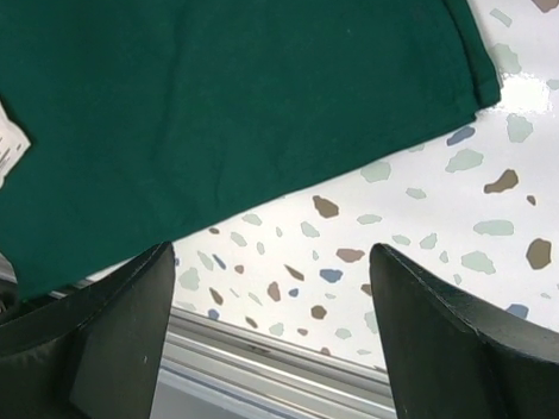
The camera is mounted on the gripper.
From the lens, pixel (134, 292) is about 106 mm away.
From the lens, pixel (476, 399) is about 72 mm away.
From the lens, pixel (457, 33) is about 221 mm away.
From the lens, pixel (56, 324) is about 82 mm away.
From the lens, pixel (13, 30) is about 371 mm away.
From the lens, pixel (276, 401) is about 456 mm away.
